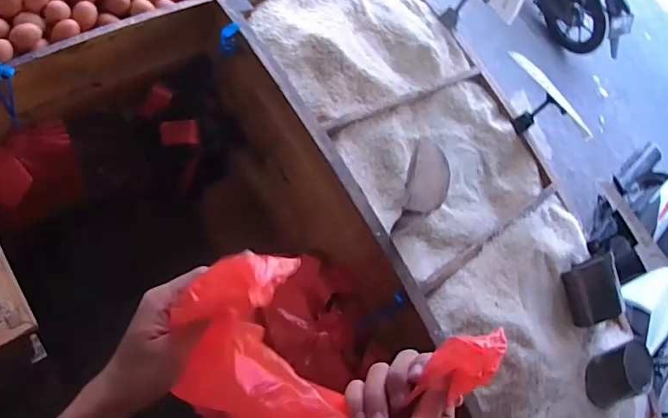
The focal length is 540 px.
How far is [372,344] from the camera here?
946mm

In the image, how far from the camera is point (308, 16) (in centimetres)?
96.5

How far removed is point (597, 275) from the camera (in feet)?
3.113

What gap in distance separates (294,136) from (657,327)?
4.044ft

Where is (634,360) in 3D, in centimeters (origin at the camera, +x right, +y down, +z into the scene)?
(58.6, 25.4, 86.2)

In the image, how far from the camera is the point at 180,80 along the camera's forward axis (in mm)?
1014

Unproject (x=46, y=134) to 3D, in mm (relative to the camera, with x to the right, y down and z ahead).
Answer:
(-503, -143, 848)

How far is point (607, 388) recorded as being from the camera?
93.4cm

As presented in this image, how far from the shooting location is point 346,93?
0.928 m

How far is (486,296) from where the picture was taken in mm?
857

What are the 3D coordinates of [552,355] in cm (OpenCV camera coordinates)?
(39.8, 23.9, 86.2)

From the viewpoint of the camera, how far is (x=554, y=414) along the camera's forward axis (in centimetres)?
85.6

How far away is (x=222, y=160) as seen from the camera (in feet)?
3.753
